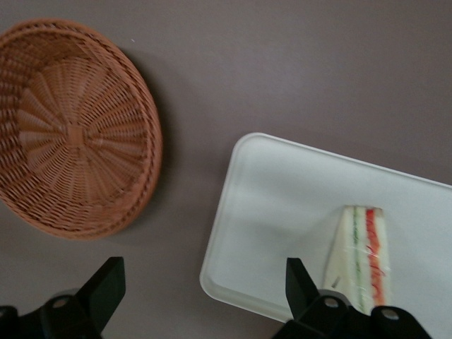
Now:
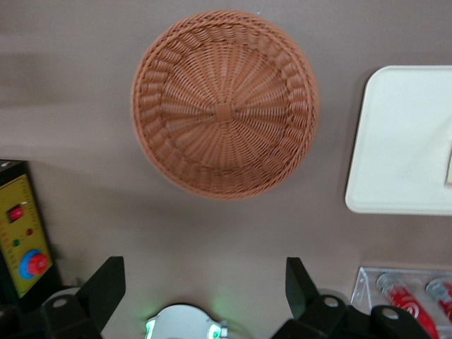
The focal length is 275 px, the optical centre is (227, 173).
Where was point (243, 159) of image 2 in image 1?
[93, 195]
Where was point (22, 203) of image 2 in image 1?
out of view
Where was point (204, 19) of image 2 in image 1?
[51, 25]
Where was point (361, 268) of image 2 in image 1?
out of view
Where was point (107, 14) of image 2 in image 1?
out of view
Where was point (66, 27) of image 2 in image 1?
out of view
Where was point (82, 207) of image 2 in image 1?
out of view
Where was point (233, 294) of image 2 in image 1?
out of view
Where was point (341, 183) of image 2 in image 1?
[201, 256]
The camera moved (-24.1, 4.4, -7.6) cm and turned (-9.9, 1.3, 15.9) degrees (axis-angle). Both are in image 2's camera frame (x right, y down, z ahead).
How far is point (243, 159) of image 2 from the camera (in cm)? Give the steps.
Same point in image 1: (93, 195)
Lens distortion: small
Without the rotation = (93, 195) rotated by (9.9, -1.3, -15.9) degrees = (91, 185)
Parallax in x = 91 - 243 = -152 px
Pixels from centre = 91 - 227 = -136 px
Depth = (focal length * move right - pixels from centre * move ahead) / parallax = (275 * (-24.1) - (-136) * (-7.6)) / (-152) = (-6627.5 - 1033.6) / (-152) = -7661.1 / (-152) = 50.4 cm
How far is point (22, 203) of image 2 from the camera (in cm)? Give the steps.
Same point in image 1: out of view, so can't triangulate
Depth ~ 53.0 cm
